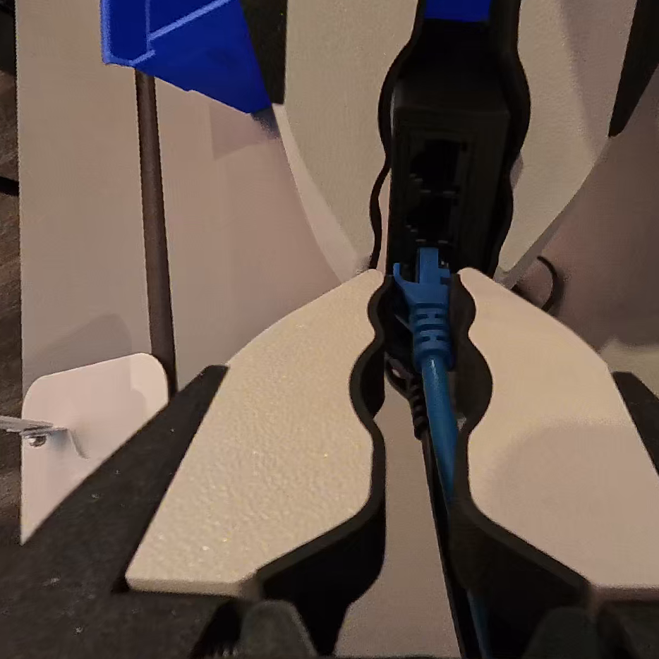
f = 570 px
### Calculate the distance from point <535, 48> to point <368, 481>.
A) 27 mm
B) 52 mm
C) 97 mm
C

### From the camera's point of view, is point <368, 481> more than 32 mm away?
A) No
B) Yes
B

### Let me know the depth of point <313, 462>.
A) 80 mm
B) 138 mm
A

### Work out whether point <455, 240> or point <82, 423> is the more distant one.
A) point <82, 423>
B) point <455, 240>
A

